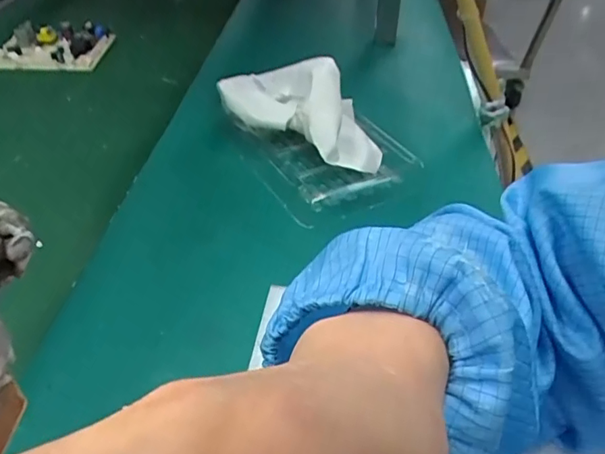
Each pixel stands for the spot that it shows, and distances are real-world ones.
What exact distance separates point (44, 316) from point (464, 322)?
0.386m

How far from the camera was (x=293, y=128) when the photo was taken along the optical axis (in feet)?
1.737

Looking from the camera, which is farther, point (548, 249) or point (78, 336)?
point (78, 336)

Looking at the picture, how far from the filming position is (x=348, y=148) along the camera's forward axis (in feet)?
1.591

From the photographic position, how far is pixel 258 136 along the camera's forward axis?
1.716 ft

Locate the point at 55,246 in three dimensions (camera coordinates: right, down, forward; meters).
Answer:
(-0.212, 0.017, 0.450)

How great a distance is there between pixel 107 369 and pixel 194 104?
0.266m

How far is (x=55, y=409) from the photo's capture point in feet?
1.442

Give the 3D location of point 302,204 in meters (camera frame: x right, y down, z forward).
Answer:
(0.000, -0.019, 0.448)

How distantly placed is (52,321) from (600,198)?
16.31 inches

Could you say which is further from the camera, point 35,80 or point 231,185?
point 35,80

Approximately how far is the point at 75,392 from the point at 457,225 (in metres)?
0.344

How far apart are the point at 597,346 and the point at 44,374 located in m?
0.408

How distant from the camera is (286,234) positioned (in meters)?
0.453

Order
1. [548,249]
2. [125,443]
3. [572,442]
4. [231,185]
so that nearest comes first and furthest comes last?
[125,443]
[548,249]
[572,442]
[231,185]

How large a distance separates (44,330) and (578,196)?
411mm

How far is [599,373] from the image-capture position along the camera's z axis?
257 millimetres

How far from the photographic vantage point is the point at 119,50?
2.538 ft

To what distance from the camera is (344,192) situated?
46.5 cm

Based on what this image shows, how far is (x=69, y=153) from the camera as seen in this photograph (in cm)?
55.9

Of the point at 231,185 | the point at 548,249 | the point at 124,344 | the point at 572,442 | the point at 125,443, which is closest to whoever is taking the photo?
the point at 125,443

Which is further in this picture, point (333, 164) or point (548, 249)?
point (333, 164)

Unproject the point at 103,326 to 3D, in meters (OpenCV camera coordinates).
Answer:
(-0.169, 0.084, 0.447)
